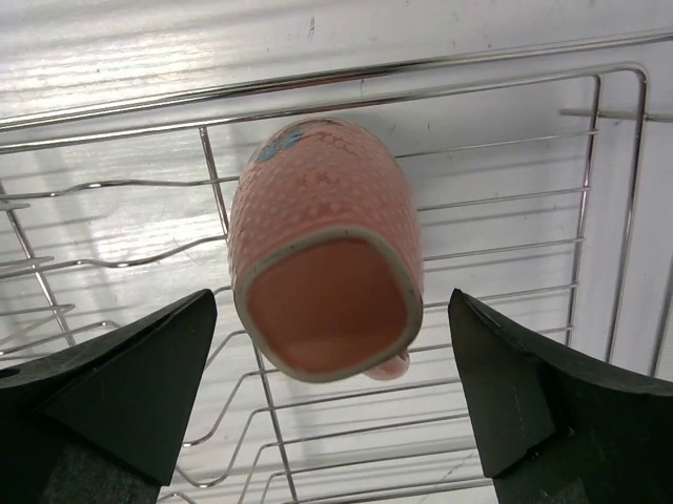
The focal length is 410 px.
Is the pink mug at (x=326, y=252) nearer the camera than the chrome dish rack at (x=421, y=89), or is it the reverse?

the pink mug

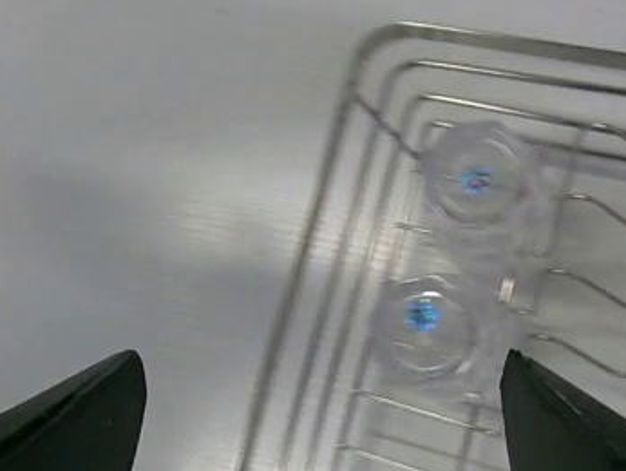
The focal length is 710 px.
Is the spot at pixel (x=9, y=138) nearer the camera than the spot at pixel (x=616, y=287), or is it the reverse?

the spot at pixel (x=616, y=287)

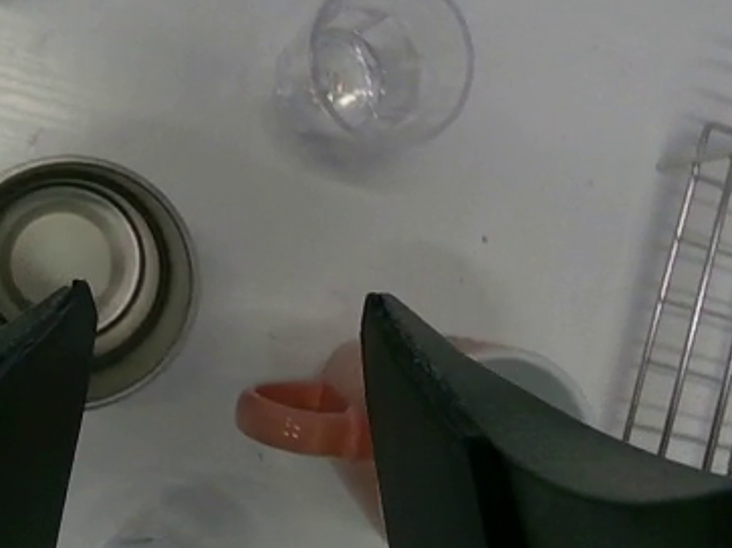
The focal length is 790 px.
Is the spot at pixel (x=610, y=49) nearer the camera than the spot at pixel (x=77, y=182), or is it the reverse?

the spot at pixel (x=77, y=182)

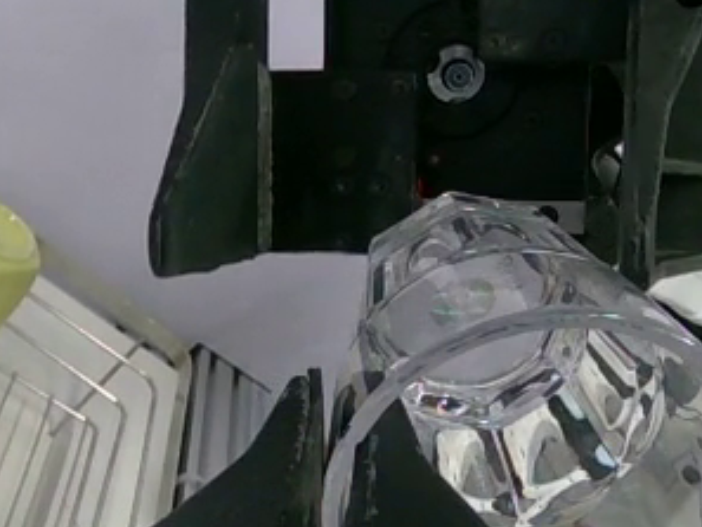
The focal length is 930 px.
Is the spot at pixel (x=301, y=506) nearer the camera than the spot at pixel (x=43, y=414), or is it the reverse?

the spot at pixel (x=301, y=506)

